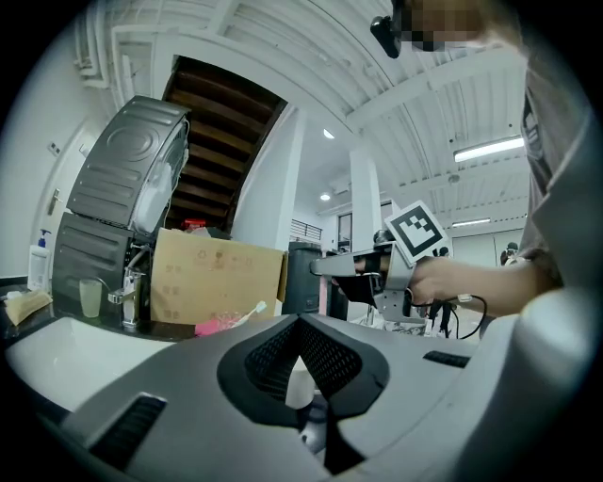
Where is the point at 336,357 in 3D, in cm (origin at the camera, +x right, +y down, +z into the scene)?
(1.7, 5.7, 5.8)

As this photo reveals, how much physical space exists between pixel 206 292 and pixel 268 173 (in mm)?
1227

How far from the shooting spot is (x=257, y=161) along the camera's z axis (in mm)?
1820

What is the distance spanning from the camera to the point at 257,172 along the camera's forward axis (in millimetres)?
1694

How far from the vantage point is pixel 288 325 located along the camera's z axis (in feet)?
0.29

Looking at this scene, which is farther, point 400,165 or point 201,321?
point 400,165

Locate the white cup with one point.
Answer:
[299, 387]

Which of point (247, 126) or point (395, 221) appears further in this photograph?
point (247, 126)

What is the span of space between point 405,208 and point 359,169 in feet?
5.26

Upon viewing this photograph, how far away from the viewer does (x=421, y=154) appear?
159.5 cm

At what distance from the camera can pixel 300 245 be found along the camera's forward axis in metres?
1.13

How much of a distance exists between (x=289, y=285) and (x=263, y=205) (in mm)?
710

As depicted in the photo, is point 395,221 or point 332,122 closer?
point 395,221

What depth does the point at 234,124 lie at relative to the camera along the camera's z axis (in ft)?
3.99

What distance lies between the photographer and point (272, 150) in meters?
1.42

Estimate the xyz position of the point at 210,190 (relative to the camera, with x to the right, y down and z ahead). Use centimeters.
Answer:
(-128.0, -71.6, 173.6)

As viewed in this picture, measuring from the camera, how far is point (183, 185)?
59.36 inches

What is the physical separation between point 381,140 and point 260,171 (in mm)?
1687
